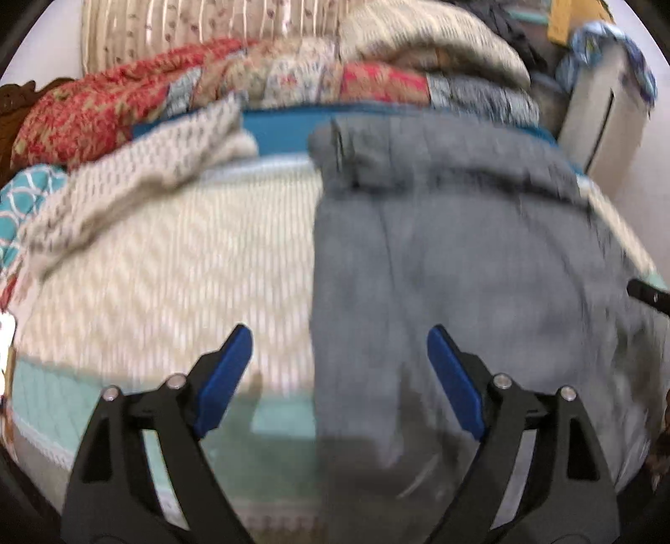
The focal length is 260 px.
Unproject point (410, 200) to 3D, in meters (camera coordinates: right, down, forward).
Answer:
(0.073, -0.070, 0.247)

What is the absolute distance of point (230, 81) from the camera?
470mm

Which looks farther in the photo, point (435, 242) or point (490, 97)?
point (490, 97)

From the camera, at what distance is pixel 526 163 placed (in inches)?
10.58

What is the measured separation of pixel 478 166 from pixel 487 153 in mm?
42

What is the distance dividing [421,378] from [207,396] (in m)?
0.112

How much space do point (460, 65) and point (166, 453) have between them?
36.16 inches

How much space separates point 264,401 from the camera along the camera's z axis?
0.443ft

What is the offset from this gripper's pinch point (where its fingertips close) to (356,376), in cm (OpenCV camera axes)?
(1.1, 2.3, 0.3)

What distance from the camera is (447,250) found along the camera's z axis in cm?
19.8

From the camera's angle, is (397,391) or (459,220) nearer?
(397,391)

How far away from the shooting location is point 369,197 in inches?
9.82

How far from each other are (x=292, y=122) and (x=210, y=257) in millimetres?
405

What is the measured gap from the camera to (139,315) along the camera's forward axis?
16.3cm

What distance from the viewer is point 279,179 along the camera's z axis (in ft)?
1.077

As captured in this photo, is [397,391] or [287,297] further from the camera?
[287,297]

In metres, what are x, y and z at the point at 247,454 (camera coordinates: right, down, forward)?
(-0.050, 0.103, 0.112)

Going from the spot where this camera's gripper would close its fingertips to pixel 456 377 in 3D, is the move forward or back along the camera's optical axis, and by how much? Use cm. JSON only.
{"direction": "back", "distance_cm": 4.9}

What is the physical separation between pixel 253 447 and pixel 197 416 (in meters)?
0.079

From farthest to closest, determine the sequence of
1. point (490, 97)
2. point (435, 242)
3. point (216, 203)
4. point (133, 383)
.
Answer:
point (490, 97)
point (216, 203)
point (435, 242)
point (133, 383)

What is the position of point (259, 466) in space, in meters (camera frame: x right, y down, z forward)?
(-0.043, 0.108, 0.108)

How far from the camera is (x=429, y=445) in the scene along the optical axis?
10.7 cm

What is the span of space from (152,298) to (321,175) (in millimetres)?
230

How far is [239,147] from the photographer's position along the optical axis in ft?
1.154

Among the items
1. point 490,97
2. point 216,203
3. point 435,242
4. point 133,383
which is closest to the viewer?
point 133,383

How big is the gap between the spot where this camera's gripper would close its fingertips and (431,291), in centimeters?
8.2

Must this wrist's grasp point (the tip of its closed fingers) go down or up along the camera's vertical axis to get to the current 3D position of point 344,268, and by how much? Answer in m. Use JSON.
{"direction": "up", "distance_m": 0.036}
